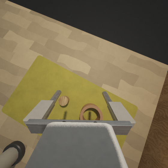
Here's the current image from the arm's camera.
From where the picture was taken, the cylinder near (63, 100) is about 12 inches away.
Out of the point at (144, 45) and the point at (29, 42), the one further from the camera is the point at (144, 45).
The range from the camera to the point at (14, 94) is 13 inches.
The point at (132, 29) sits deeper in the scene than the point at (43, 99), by 37 inches.
